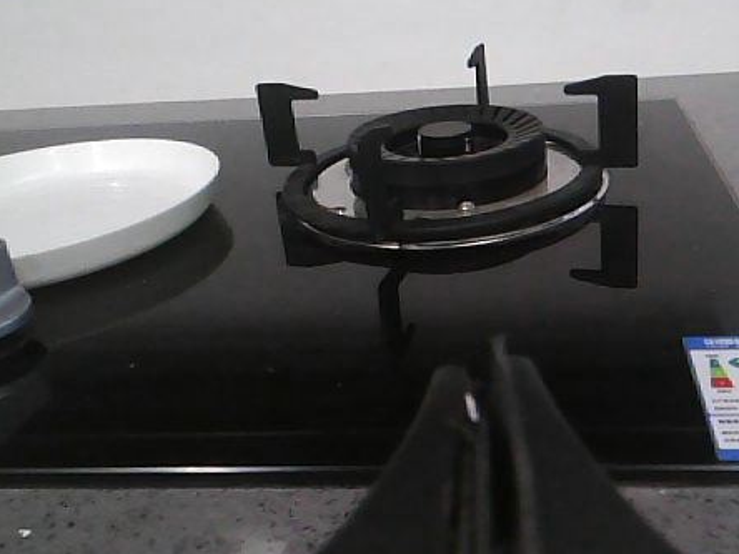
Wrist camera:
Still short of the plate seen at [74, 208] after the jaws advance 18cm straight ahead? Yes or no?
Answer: yes
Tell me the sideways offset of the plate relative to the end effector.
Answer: 22.7cm left
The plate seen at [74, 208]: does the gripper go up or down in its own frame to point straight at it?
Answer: down
